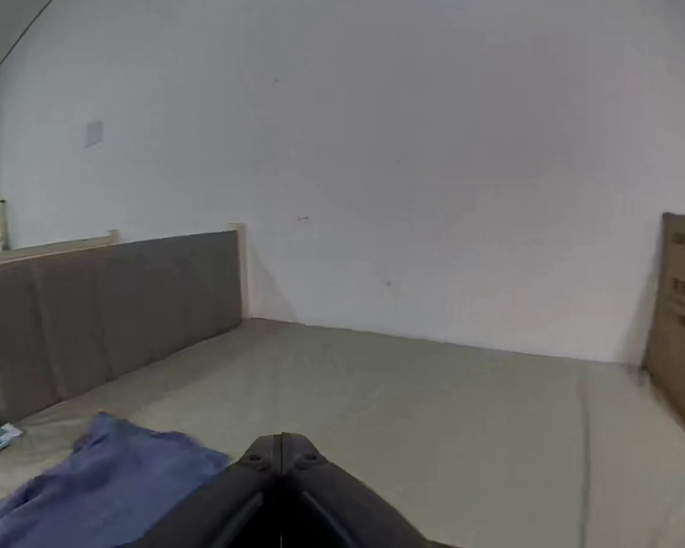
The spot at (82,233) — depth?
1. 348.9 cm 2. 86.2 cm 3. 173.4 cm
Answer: 3
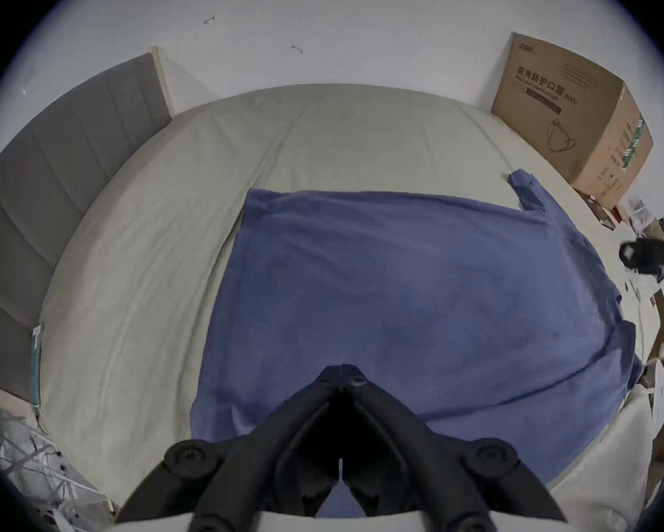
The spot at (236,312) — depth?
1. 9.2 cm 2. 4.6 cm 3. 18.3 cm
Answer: 3
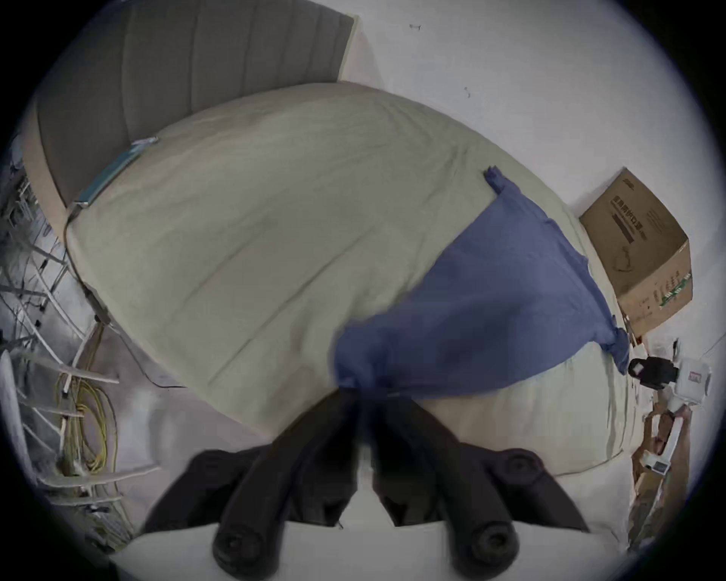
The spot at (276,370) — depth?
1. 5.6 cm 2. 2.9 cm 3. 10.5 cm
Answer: 3
